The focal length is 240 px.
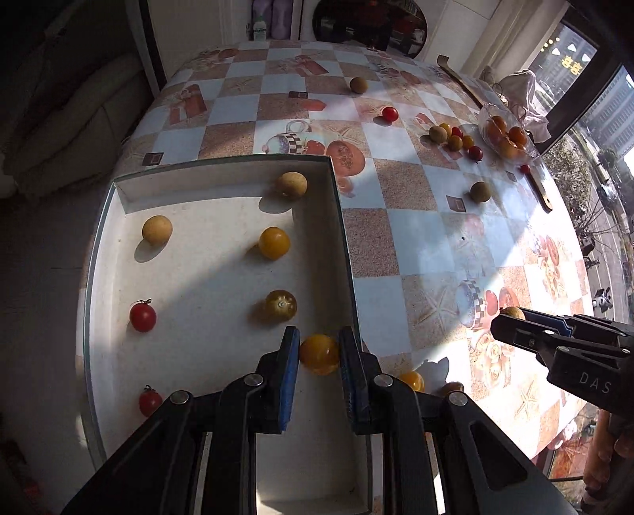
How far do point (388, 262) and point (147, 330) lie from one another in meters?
0.206

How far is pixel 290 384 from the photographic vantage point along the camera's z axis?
0.083 metres

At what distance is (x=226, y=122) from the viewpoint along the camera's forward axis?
0.241 meters

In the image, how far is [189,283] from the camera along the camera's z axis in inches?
6.92

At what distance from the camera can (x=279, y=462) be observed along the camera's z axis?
0.466 feet

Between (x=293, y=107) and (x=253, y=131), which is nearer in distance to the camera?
(x=253, y=131)

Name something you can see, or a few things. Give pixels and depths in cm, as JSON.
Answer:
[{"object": "white tray", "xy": [197, 380], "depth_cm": 15.4}, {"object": "yellow tomato", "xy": [319, 353], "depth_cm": 11.1}]

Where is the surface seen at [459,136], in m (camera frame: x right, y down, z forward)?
(0.200, -0.192, 0.270)

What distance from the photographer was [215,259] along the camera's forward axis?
185mm

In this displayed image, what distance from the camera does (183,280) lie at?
0.176m

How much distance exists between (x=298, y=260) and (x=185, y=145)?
0.195m

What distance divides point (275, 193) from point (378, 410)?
19.2 centimetres

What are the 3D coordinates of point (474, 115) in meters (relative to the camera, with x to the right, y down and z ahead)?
(0.298, -0.296, 0.327)

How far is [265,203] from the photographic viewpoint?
0.680ft

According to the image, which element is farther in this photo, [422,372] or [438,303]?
[438,303]

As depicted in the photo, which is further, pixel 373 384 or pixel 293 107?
pixel 293 107

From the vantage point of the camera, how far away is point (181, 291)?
173mm

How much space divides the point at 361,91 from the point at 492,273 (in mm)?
297
